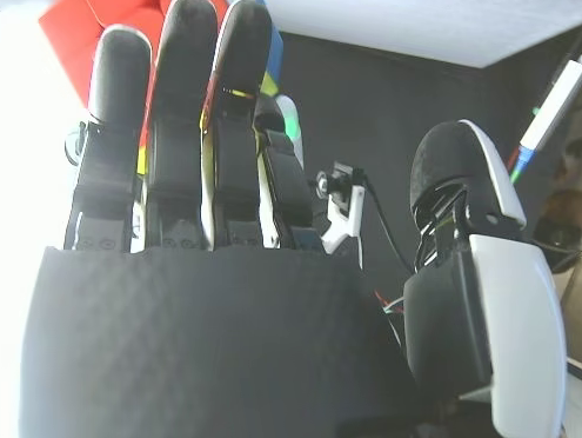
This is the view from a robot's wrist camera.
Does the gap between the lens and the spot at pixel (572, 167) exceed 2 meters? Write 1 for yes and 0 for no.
0

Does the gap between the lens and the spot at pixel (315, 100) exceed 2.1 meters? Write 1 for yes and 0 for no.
0

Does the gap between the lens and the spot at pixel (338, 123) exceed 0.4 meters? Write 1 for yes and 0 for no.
1

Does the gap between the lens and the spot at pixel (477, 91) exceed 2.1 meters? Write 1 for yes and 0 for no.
0

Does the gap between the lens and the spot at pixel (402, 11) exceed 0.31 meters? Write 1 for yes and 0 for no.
1

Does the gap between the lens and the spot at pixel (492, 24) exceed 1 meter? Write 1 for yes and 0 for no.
0

